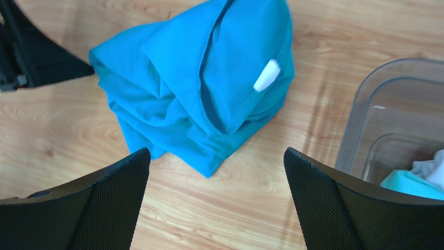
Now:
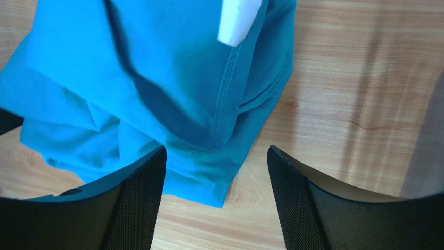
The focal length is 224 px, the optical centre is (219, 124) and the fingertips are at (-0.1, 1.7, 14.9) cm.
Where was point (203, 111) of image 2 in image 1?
[227, 113]
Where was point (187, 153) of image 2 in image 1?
[207, 132]
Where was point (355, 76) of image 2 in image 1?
[311, 104]
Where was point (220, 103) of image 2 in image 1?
[238, 112]
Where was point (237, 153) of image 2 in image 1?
[235, 142]
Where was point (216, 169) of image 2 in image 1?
[220, 146]
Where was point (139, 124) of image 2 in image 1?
[186, 106]
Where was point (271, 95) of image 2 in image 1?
[267, 116]
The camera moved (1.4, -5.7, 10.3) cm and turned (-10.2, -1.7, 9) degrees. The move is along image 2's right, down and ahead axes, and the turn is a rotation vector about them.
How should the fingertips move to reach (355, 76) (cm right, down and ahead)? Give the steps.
In image 1: (311, 104)
Lens distortion: small
With the camera's turn undone = (311, 104) rotated by (10.2, 1.7, -9) degrees = (315, 47)
Shift in x = 315 - 355 = -40 px
Pixels from centre = 315 - 219 = 96 px
Depth = (focal length * move right - pixels from centre * move ahead) / shift = (224 * 1.4 - 96 * 10.3) / (-40) = (313.6 - 988.8) / (-40) = -675.2 / (-40) = 16.9 cm
Right of the camera = (x - centre x) * depth / focal length = (355 - 219) * 16.9 / 224 = 10.3 cm
Down from the camera = (y - centre y) * depth / focal length = (76 - 124) * 16.9 / 224 = -3.6 cm
From the fingertips = (right, down, depth) - fingertips = (10.3, -3.6, 16.9) - (-0.1, 1.7, 14.9) = (10.4, -5.3, 2.0) cm
If I closed now, would that point be between the fingertips? no
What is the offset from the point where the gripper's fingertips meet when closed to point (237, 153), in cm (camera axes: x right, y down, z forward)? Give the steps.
In image 1: (235, 142)
Lens distortion: small
With the camera's turn undone = (235, 142) rotated by (10.2, 1.7, -9) degrees = (241, 99)
Shift in y = 99 - 153 = -54 px
Pixels from centre = 99 - 124 = -25 px
Depth = (focal length * move down - pixels from centre * move ahead) / shift = (224 * (-5.7) - (-25) * 10.3) / (-54) = (-1276.8 - (-257.5)) / (-54) = -1019.3 / (-54) = 18.9 cm
Right of the camera = (x - centre x) * depth / focal length = (237 - 219) * 18.9 / 224 = 1.5 cm
Down from the camera = (y - centre y) * depth / focal length = (153 - 124) * 18.9 / 224 = 2.4 cm
From the fingertips = (right, down, depth) - fingertips = (1.5, 2.4, 18.9) - (-0.1, 1.7, 14.9) = (1.6, 0.7, 4.0) cm
If I closed now, would that point be between the fingertips? no
